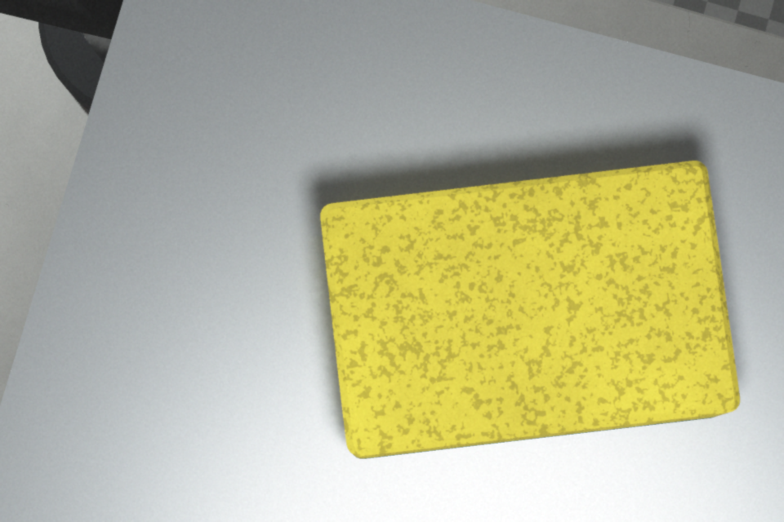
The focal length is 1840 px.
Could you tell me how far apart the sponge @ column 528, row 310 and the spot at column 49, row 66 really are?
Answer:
~0.630 meters
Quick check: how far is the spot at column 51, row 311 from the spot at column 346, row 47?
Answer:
~0.118 meters
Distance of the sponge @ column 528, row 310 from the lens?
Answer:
~0.508 meters
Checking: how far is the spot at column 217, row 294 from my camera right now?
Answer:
~0.545 meters
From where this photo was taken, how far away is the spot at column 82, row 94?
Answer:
~1.040 meters
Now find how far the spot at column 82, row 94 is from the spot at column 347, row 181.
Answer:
~0.522 meters
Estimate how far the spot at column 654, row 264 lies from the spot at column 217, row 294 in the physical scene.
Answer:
~0.130 meters
